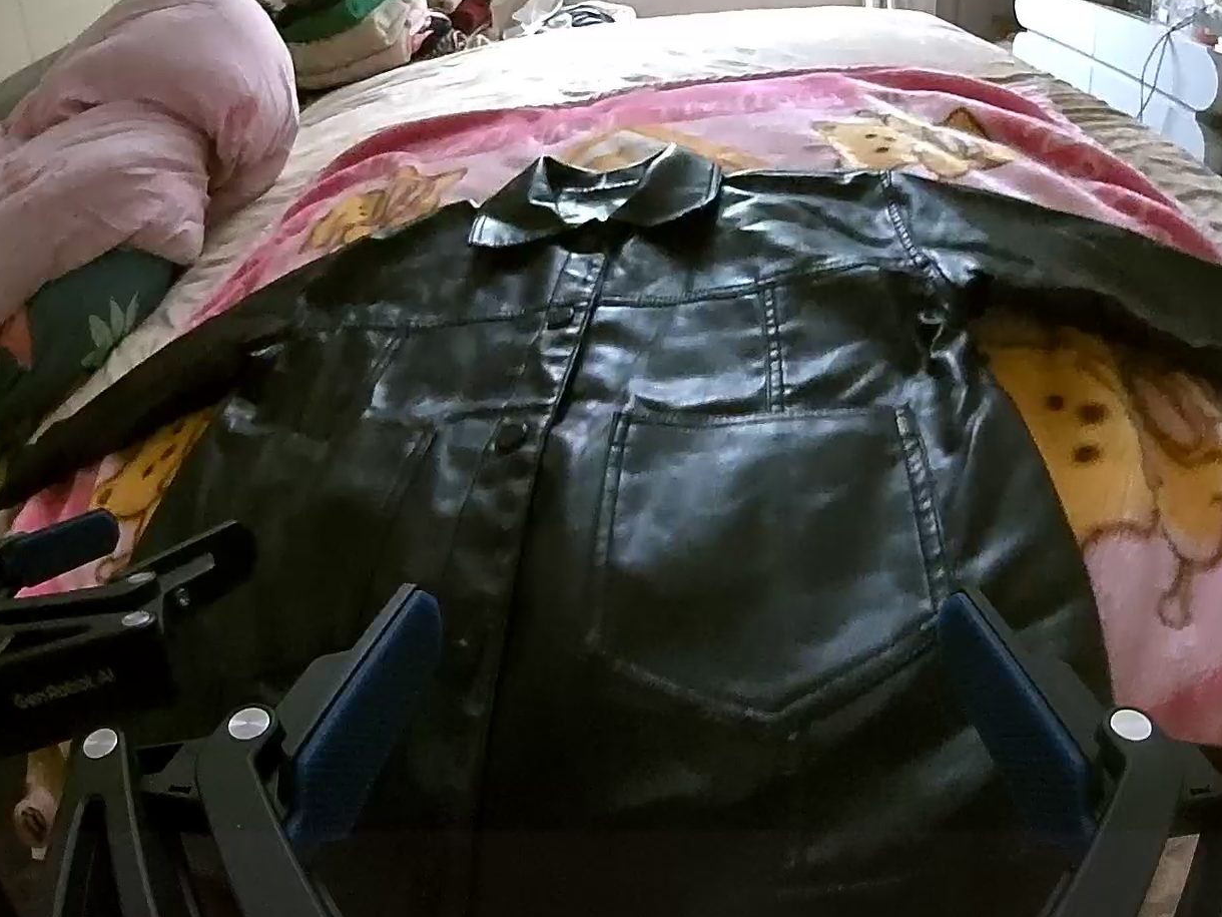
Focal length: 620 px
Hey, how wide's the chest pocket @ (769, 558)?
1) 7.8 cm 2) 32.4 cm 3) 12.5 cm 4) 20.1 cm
3
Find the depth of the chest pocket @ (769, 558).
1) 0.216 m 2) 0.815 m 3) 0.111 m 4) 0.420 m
1
